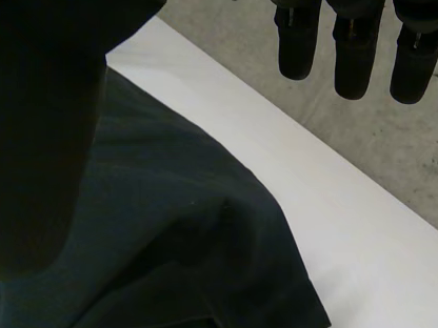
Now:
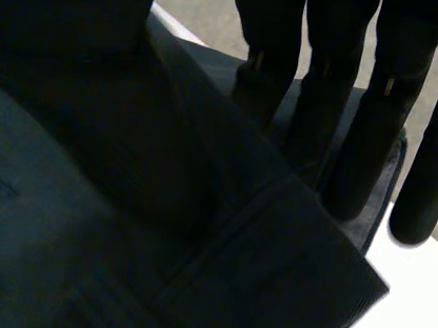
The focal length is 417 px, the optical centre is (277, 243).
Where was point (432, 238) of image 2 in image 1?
[369, 179]
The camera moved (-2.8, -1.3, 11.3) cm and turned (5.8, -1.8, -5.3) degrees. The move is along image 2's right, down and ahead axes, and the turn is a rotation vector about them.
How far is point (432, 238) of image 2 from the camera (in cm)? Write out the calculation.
In image 1: (369, 179)
Lens distortion: small
Corrected for the turn = (369, 179) rotated by (-5.8, 1.8, 5.3) degrees = (385, 231)
Parallax in x = 385 - 432 = -47 px
Pixels from centre = 385 - 277 = 108 px
Depth = (focal length * move right - pixels from centre * move ahead) / parallax = (417 * (-2.8) - 108 * 11.3) / (-47) = (-1167.6 - 1220.4) / (-47) = -2388 / (-47) = 50.8 cm
